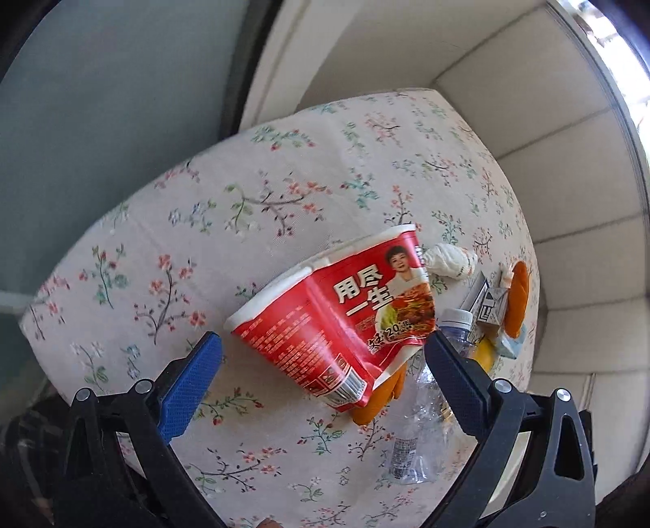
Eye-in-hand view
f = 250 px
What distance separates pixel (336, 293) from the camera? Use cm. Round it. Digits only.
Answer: 16
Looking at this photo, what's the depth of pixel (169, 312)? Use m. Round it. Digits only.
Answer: 0.14
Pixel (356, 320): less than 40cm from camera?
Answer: yes
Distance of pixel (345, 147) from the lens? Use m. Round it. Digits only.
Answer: 0.21
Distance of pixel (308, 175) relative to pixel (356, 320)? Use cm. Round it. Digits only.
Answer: 12
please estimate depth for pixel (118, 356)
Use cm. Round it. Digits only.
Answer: 11
